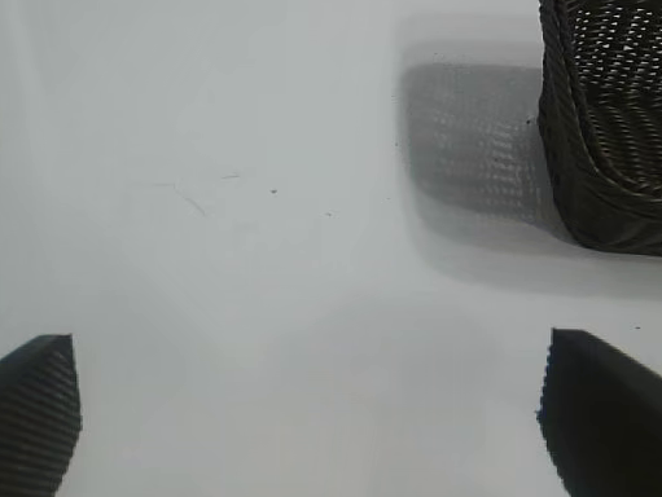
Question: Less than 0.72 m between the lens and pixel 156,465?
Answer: Yep.

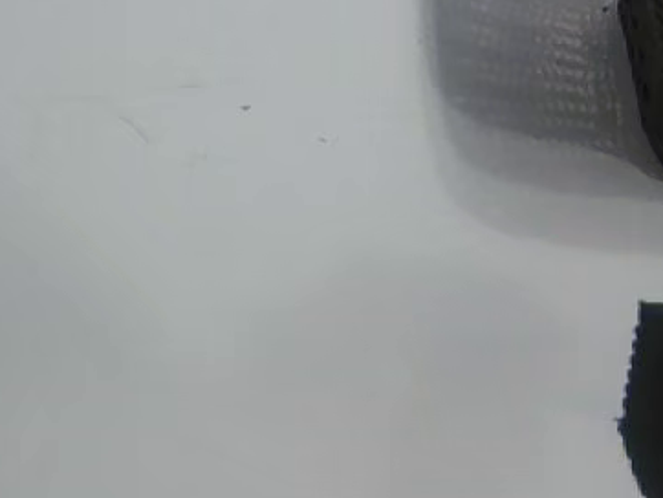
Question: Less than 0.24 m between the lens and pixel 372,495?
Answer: Nope.

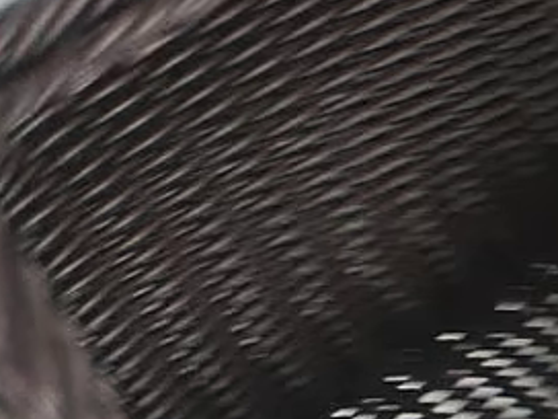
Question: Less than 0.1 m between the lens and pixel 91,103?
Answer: Nope.

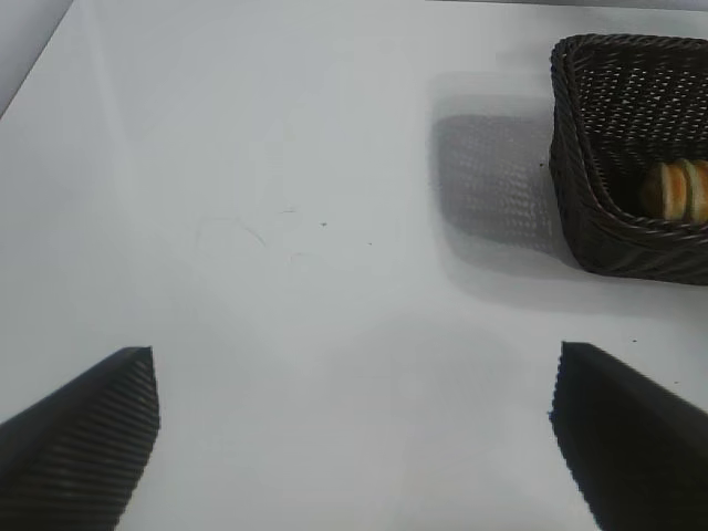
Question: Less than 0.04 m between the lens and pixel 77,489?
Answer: Nope.

